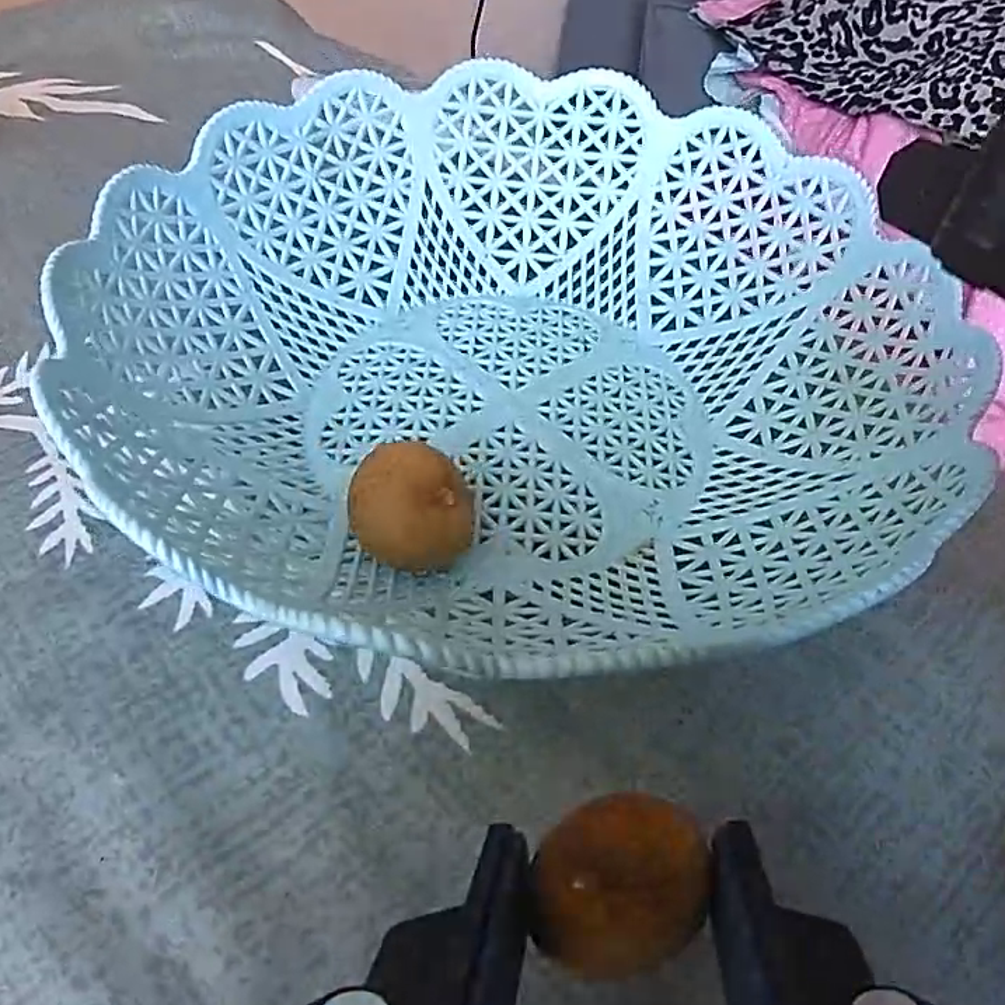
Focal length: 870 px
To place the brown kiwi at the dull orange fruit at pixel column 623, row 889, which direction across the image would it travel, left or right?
Right.
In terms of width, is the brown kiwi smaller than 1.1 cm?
No.
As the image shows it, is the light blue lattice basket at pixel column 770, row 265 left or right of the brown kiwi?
Right.
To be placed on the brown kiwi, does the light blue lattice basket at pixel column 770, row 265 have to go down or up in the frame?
Down.
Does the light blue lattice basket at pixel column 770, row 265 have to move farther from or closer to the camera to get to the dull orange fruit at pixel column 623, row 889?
Closer.
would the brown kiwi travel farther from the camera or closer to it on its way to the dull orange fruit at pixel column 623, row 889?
Closer.
